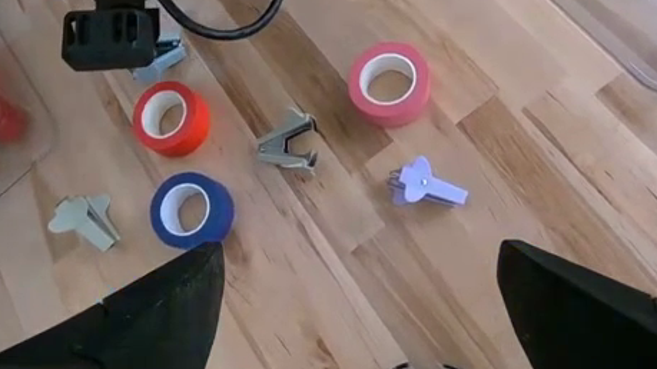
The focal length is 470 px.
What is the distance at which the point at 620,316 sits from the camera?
69 mm

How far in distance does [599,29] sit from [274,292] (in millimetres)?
322

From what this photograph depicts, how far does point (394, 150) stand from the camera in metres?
0.366

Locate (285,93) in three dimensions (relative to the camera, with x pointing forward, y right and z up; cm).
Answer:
(40.0, -3.7, 7.9)

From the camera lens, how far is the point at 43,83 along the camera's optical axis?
0.464 metres

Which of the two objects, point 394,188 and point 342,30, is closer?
point 394,188

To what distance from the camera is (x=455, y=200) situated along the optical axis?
32.7 cm

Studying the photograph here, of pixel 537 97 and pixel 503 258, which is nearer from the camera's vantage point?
pixel 503 258

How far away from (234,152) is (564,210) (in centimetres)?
26.2

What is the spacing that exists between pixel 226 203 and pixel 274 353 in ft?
0.400

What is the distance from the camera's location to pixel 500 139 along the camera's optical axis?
0.350m

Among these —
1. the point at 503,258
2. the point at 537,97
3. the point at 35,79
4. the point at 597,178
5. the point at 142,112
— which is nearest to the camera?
the point at 503,258

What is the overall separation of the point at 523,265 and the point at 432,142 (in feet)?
0.899

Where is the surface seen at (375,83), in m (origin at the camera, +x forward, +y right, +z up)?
(0.381, 0.039, 0.083)

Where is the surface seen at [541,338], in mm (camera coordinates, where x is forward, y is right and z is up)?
(90, 41, -30)

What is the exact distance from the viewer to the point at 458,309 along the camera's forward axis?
0.329m

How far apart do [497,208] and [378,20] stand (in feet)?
0.611

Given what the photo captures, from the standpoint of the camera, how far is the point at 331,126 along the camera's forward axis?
1.256ft

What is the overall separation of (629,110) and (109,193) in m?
0.428

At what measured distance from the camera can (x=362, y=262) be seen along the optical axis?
0.351 metres

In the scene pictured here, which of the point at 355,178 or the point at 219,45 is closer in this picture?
the point at 355,178

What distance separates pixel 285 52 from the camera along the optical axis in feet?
1.342

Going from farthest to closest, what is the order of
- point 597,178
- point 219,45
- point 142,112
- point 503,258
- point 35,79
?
point 35,79
point 219,45
point 142,112
point 597,178
point 503,258
